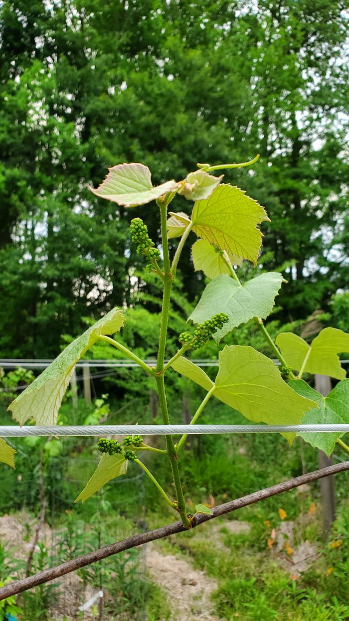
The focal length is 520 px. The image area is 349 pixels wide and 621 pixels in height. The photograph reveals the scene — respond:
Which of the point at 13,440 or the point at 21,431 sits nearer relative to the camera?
the point at 21,431

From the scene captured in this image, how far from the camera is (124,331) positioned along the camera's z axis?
3.77 metres

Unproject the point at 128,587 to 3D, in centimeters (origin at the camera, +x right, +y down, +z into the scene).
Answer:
(-13, 77, 143)

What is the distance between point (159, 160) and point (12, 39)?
267cm

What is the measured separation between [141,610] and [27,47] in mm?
6971

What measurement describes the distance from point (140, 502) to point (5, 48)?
6.36 metres

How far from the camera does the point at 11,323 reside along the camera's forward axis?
644cm

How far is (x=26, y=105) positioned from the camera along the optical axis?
597 cm

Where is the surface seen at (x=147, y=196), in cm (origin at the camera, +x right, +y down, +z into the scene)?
(-1, -6, 26)

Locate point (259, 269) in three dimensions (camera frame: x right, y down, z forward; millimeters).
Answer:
(619, -301, 3781)

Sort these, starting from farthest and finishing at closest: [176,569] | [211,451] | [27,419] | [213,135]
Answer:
1. [213,135]
2. [211,451]
3. [176,569]
4. [27,419]

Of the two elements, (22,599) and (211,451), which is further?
(211,451)

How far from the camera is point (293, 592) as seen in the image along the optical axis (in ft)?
4.77

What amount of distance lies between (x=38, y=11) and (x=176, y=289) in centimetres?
422

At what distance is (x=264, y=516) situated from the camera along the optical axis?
2168mm

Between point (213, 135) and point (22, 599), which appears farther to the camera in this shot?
point (213, 135)

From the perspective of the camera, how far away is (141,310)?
11.6ft

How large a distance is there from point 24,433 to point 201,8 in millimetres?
8440

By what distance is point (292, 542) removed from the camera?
2010 mm

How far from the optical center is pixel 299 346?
53 cm

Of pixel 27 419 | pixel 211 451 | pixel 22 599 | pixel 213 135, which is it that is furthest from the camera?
pixel 213 135

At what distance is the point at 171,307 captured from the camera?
488cm

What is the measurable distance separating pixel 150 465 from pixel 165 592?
1.26 meters
